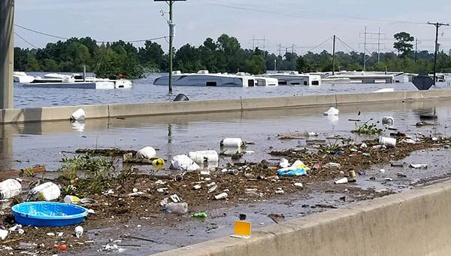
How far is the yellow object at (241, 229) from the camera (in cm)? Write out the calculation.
Opposite edges: (233, 229), (251, 229)
True size ≈ 13.2 cm
Apparent size = 251 - 233 = 18 px
Focal length ≈ 780 px
Distance from the camera = focal length · true size / apparent size = 780 · 13.2 / 18 = 572.0 cm
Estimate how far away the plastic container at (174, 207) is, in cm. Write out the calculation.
Opposite edges: (164, 208), (188, 208)
True size ≈ 29.2 cm
Apparent size = 188 - 164 = 24 px
Distance from the camera = focal length · true size / apparent size = 780 · 29.2 / 24 = 949.0 cm
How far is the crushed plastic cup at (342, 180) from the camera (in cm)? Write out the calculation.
Opposite edges: (334, 182), (348, 180)
True size ≈ 22.7 cm
Apparent size = √((348 - 334)² + (182 - 180)²) = 14 px
Distance from the camera = focal length · true size / apparent size = 780 · 22.7 / 14 = 1264.7 cm
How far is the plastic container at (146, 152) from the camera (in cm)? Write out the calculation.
Opposite edges: (136, 153), (156, 153)
True size ≈ 36.8 cm
Apparent size = 156 - 136 = 20 px
Distance from the camera = focal length · true size / apparent size = 780 · 36.8 / 20 = 1435.2 cm
